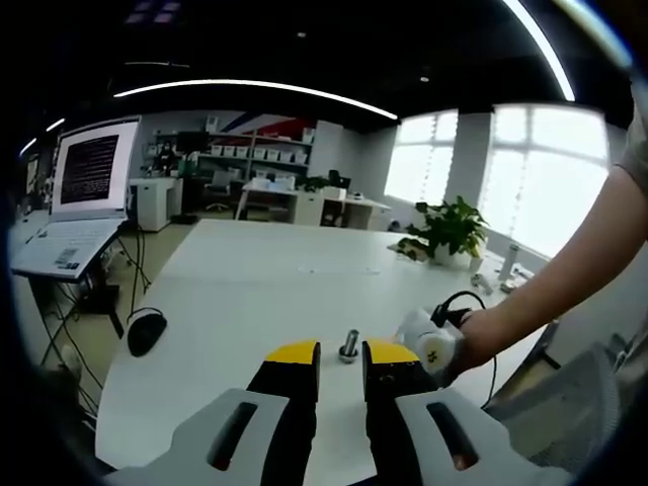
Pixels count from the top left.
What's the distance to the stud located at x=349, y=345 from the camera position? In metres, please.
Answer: 0.348 m
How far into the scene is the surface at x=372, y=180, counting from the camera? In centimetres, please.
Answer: 510.4 cm
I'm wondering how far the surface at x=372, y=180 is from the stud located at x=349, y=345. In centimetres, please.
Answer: 515.3 cm
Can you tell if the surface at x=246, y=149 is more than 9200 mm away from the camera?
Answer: no
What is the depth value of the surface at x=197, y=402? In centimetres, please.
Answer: 19.3 cm
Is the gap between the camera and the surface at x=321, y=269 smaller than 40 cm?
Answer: no
